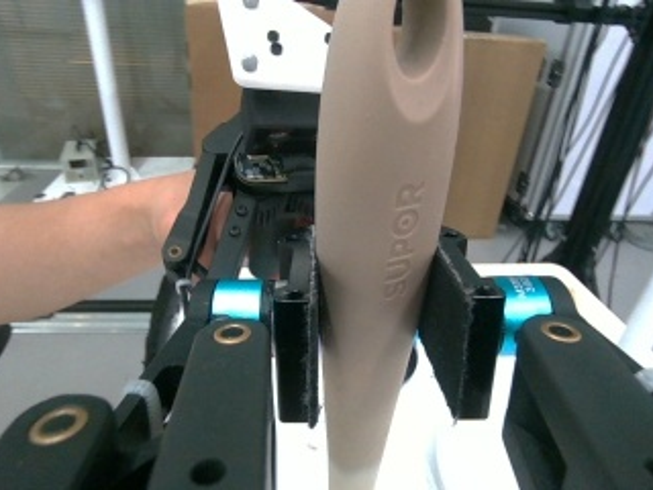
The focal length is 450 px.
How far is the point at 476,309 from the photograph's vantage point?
76mm

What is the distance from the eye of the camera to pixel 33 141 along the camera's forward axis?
7.519 feet

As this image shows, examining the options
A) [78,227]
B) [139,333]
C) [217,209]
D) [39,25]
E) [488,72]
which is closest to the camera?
[217,209]

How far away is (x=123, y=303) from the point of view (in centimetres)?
150.0

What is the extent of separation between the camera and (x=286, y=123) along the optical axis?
18.8 cm

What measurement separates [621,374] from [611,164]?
4.356 feet

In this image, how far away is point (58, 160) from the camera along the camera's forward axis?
234.7 cm

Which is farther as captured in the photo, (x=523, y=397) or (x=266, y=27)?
(x=266, y=27)

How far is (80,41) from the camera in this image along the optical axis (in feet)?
6.756

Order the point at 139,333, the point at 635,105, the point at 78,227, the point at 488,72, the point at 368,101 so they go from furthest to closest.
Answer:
1. the point at 488,72
2. the point at 139,333
3. the point at 635,105
4. the point at 78,227
5. the point at 368,101

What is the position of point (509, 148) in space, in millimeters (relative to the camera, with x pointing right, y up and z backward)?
(767, 407, -1863)

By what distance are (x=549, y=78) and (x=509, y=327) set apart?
2.127 m

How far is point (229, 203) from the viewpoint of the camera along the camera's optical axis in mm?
200

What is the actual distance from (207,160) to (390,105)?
140 millimetres

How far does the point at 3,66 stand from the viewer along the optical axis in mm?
2098

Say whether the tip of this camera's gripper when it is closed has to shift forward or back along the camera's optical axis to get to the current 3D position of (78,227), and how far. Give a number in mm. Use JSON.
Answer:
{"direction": "forward", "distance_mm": 202}

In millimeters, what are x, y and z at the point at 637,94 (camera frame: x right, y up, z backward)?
(751, 362, -1068)

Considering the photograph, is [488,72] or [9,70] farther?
[9,70]

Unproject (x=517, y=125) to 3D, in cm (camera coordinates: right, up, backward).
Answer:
(78.3, 49.0, -181.9)

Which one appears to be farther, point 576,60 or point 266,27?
point 576,60

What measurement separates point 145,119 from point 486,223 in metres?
1.813

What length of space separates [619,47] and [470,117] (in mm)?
556

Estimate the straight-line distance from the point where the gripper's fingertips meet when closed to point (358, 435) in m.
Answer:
0.061

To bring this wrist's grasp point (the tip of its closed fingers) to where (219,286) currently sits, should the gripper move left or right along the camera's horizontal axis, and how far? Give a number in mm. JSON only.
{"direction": "left", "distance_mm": 28}

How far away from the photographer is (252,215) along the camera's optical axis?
197 mm

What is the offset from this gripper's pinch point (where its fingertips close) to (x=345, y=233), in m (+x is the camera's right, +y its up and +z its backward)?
(-0.004, 0.008, 0.031)

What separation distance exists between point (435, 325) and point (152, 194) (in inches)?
10.48
